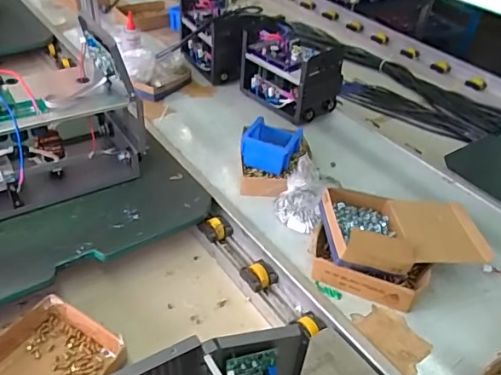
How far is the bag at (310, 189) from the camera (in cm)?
98.7
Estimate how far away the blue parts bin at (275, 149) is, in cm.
106.6
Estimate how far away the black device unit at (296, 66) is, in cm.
131.3
